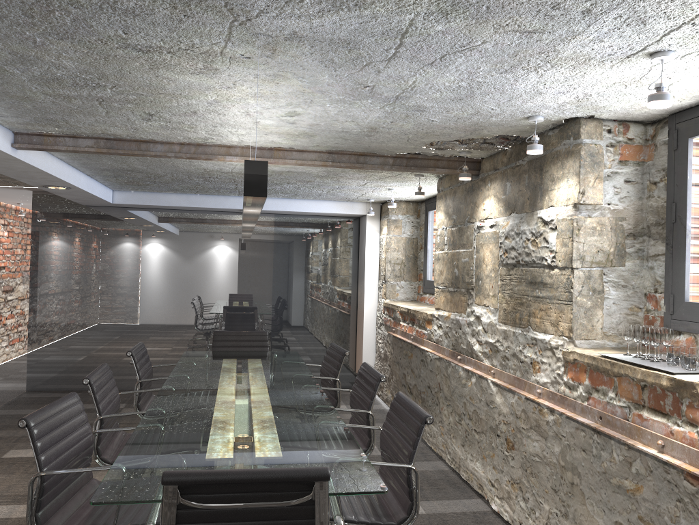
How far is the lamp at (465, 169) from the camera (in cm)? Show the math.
Edge pixels: (465, 155), (465, 181)
True size: about 15.8 cm
Size in the image = 181 - 155 = 26 px
Focal length: about 610 px
Depth = focal length * true size / size in the image = 610 * 15.8 / 26 = 370.7 cm
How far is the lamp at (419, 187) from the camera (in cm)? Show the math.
Edge pixels: (419, 174), (419, 195)
True size: about 17.0 cm
Size in the image = 195 - 174 = 21 px
Depth = focal length * true size / size in the image = 610 * 17.0 / 21 = 493.8 cm
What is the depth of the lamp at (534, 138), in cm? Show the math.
Edge pixels: (535, 115), (534, 155)
True size: about 19.1 cm
Size in the image = sqrt((535 - 534)^2 + (155 - 115)^2) = 40 px
Depth = focal length * true size / size in the image = 610 * 19.1 / 40 = 291.3 cm
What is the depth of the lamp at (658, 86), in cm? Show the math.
Edge pixels: (662, 50), (660, 109)
True size: about 19.7 cm
Size in the image = sqrt((662 - 660)^2 + (109 - 50)^2) = 59 px
Depth = focal length * true size / size in the image = 610 * 19.7 / 59 = 203.7 cm
